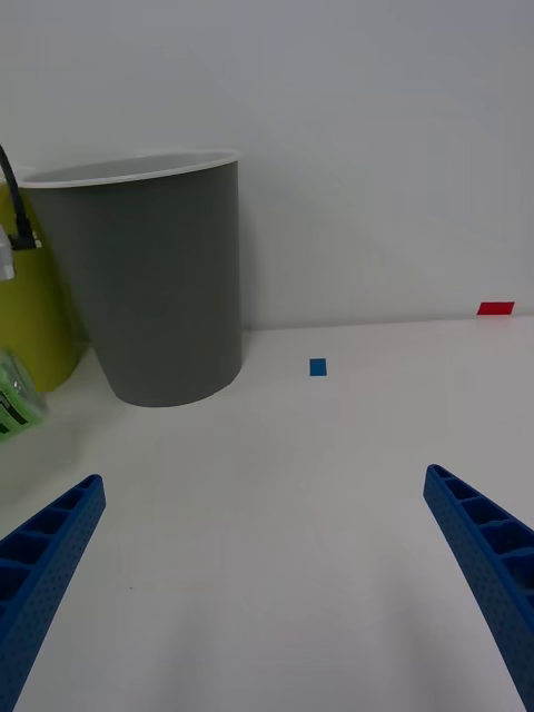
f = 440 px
(1) depth from camera for the point at <365, 542>
(in cm) Round it. Answer in JSON.
Solution: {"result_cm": 30}
(2) distance from camera to the point at <435, 298> in cm? Round it. Answer in JSON.
Solution: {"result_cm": 57}
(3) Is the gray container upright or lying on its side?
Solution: The gray container is standing upright.
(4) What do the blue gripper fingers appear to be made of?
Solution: The blue gripper fingers appear to be made of plastic or a similar flexible polymer.
(5) Tell me the distance from the viewpoint to the point at <436, 633>. (in cm) Round it. Answer in JSON.
Solution: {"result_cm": 25}
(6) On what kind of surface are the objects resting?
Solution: A plain white, flat surface
(7) What is the depth value of the gray bin at <155, 289> in cm? Round it. Answer in JSON.
Solution: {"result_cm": 41}
